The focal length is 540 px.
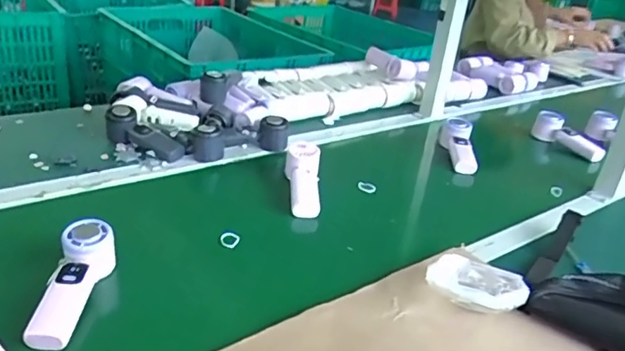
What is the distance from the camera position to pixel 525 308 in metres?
0.66

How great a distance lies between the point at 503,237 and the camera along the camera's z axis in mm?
842

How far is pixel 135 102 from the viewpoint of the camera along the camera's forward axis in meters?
1.02

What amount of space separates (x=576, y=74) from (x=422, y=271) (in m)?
1.47

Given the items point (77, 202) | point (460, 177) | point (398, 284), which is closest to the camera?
point (398, 284)

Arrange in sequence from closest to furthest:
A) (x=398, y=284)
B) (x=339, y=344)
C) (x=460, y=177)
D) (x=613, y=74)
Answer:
(x=339, y=344)
(x=398, y=284)
(x=460, y=177)
(x=613, y=74)

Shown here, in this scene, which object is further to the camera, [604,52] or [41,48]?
[604,52]

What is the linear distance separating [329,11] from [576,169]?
120.8 centimetres

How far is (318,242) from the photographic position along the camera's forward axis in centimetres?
83.9

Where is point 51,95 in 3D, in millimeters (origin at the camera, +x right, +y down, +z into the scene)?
(-786, -240, 1618)

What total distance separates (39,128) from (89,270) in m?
0.48

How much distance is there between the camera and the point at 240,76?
47.35 inches

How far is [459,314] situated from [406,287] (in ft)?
0.23

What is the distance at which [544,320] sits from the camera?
2.119 ft

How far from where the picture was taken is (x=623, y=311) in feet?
2.09

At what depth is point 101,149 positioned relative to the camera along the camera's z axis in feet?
3.07

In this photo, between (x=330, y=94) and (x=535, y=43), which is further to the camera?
(x=535, y=43)

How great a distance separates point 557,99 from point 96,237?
1.50 meters

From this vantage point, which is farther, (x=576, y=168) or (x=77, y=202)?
(x=576, y=168)

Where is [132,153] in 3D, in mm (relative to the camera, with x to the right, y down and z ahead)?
(-310, -38, 927)

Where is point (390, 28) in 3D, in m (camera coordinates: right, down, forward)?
(0.278, -0.522, 1.930)

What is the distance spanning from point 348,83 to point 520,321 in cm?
78.6

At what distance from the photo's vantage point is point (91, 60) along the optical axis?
180.9cm
